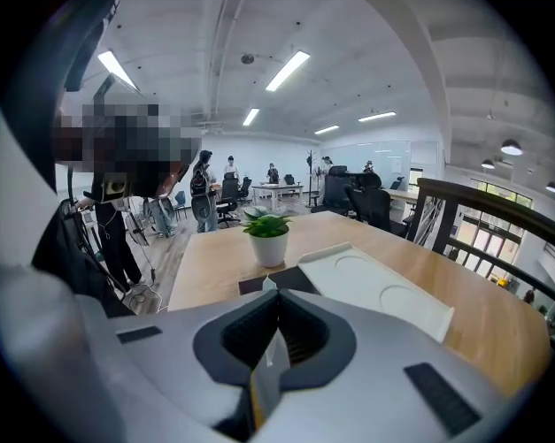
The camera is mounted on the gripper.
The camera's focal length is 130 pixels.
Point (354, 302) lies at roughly 16 cm from the camera.
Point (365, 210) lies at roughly 121 cm from the camera.
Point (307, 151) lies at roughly 537 cm from the camera.
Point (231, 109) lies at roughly 357 cm from the camera.
